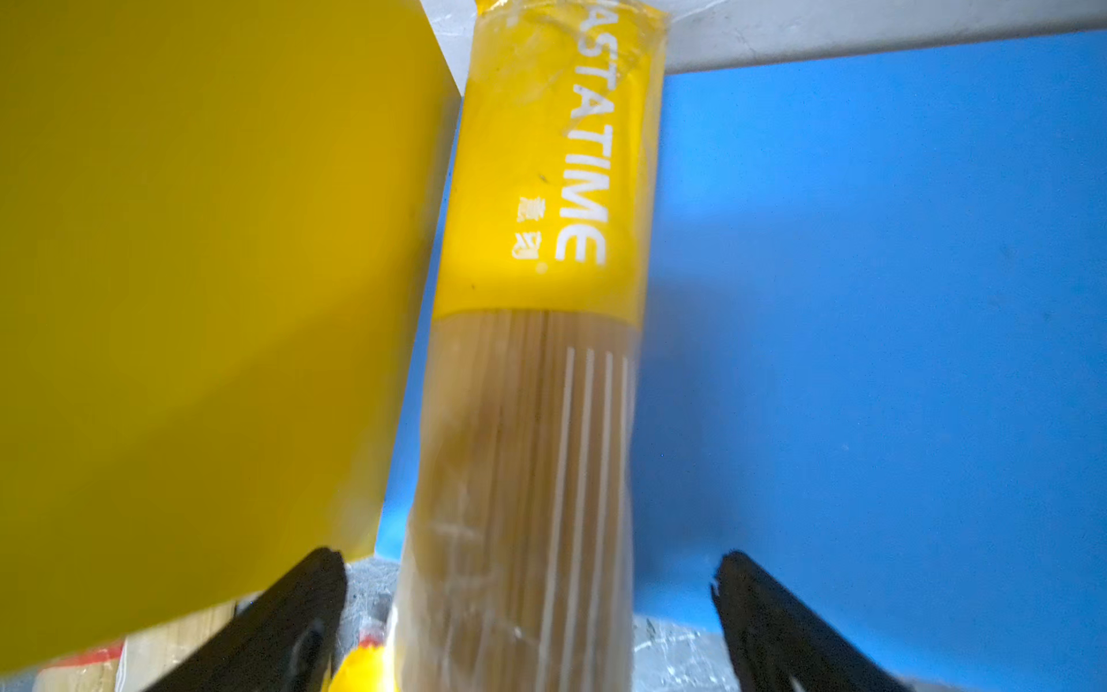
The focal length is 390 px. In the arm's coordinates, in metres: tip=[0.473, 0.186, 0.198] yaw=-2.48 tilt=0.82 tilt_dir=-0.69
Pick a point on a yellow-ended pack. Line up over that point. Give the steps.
Yellow-ended pack: pixel (539, 359)
Spot straight below the gripper: (531, 562)
Gap right in the picture ≈ 0.003 m
Gap up in the picture ≈ 0.051 m
Picture right, in the arm's axes = (cos(yaw), sin(yaw)) = (cos(-2.48), sin(-2.48)) = (-0.789, -0.614)
Picture up, in the arm's axes = (-sin(yaw), cos(yaw)) = (0.614, -0.789)
Move = gap right × picture right + gap up × picture up = 0.003 × (-0.789, -0.614) + 0.051 × (0.614, -0.789) = (0.029, -0.042) m
Goal = tip + move = (0.473, 0.186) + (0.029, -0.042) = (0.502, 0.144) m
Distance to move = √(0.029² + (-0.042)²) = 0.051 m
Already lined up (within 0.02 m)? 0.051 ≥ 0.02, so no
